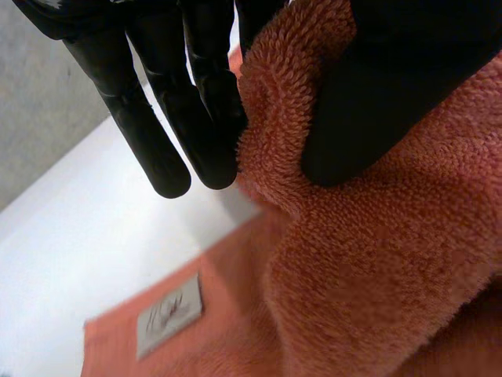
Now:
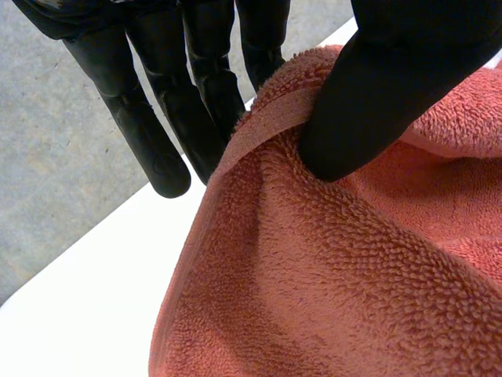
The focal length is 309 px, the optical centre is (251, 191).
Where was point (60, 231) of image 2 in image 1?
[29, 159]
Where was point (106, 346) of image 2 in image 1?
[74, 251]
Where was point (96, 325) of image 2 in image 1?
[65, 236]
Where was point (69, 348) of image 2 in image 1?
[41, 257]
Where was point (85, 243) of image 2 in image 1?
[56, 170]
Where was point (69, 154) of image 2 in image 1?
[27, 75]
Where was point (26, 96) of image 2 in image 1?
out of view
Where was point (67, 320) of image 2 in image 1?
[39, 235]
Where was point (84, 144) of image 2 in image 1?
[43, 64]
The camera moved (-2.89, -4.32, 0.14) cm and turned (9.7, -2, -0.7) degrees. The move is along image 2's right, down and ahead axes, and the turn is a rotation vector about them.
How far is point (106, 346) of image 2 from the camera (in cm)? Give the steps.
Match in image 1: (74, 251)
Lens distortion: small
Corrected for the turn = (74, 251) rotated by (-9.7, 2, 0.7) degrees = (79, 304)
Shift in y = 304 - 346 = -42 px
Pixels from centre = 304 - 191 = 113 px
Depth = (focal length * move down - pixels from centre * move ahead) / shift = (309 * (-4.32) - 113 * 0.14) / (-42) = (-1334.88 - 15.82) / (-42) = -1350.7 / (-42) = 32.2 cm
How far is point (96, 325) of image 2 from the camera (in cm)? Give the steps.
Match in image 1: (65, 236)
Lens distortion: small
Corrected for the turn = (65, 236) rotated by (-9.7, 2, 0.7) degrees = (72, 287)
Shift in y = 287 - 325 = -38 px
Pixels from centre = 287 - 191 = 96 px
Depth = (focal length * move down - pixels from centre * move ahead) / shift = (309 * (-4.32) - 96 * 0.14) / (-38) = (-1334.88 - 13.44) / (-38) = -1348.32 / (-38) = 35.5 cm
